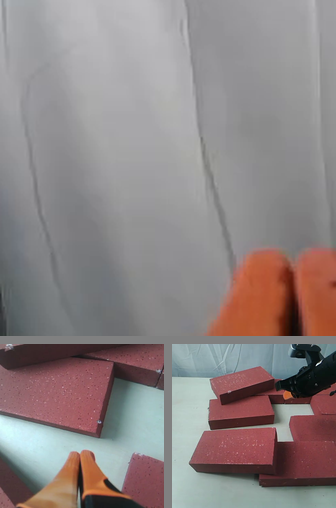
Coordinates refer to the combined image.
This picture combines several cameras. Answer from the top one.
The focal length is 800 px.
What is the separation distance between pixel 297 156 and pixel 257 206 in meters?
0.055

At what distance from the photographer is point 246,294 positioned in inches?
4.01

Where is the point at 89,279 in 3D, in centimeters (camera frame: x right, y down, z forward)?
(-6.6, 9.4, 71.4)

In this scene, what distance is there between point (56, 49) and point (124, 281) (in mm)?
204

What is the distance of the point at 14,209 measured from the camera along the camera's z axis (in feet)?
2.379

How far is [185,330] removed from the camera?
2.295 feet

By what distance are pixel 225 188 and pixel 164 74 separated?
0.108 meters

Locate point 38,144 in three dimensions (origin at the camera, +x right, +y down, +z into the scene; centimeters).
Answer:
(-10.8, -2.1, 70.6)

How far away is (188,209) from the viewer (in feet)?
2.241

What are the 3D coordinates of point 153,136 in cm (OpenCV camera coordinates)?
(-1.1, -2.7, 67.8)

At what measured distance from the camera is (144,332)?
70.8 centimetres

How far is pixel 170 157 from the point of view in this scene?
678mm

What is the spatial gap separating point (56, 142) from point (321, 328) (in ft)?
2.035

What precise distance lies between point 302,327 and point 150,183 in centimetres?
59.2

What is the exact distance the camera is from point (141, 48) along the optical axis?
66.6cm

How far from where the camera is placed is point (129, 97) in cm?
67.7

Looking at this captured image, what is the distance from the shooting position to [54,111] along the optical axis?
696 mm

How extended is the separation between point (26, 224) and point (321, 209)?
10.02 inches
